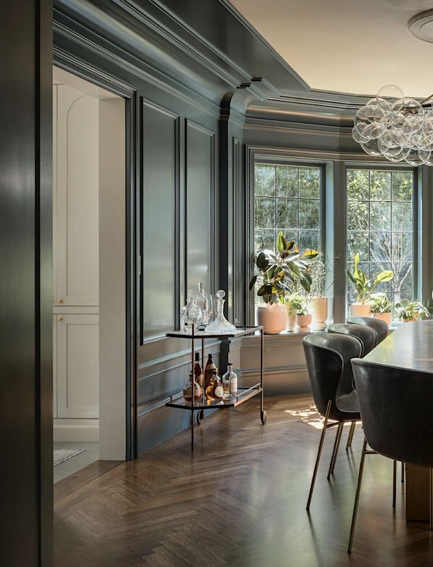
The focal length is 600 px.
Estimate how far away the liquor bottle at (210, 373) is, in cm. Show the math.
Opposite edges: (211, 353), (205, 389)
Physical size ≈ 29.0 cm
Size in the image = sqrt((211 - 205)^2 + (389 - 353)^2) = 36 px
Depth = focal length * physical size / size in the image = 600 * 29.0 / 36 = 483.3 cm
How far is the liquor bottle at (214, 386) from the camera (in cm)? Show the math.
Opposite edges: (215, 370), (220, 399)
Physical size ≈ 23.8 cm
Size in the image = sqrt((220 - 215)^2 + (399 - 370)^2) = 29 px
Depth = focal length * physical size / size in the image = 600 * 23.8 / 29 = 492.4 cm
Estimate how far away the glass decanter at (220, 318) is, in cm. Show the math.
Opposite edges: (220, 290), (220, 334)
Physical size ≈ 35.0 cm
Size in the image = 334 - 290 = 44 px
Depth = focal length * physical size / size in the image = 600 * 35.0 / 44 = 477.3 cm
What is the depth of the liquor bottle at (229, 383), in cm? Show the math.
Opposite edges: (229, 363), (230, 397)
Physical size ≈ 27.4 cm
Size in the image = sqrt((230 - 229)^2 + (397 - 363)^2) = 34 px
Depth = focal length * physical size / size in the image = 600 * 27.4 / 34 = 483.5 cm
